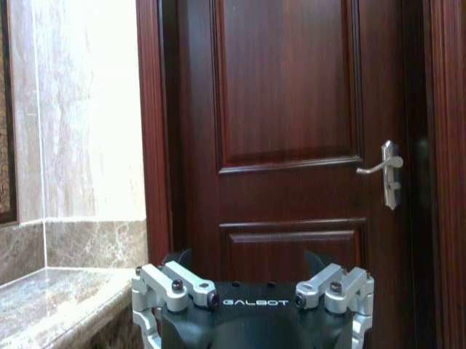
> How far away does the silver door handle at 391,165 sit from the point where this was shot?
Approx. 0.614 metres.
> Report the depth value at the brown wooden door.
Approx. 0.706 metres.
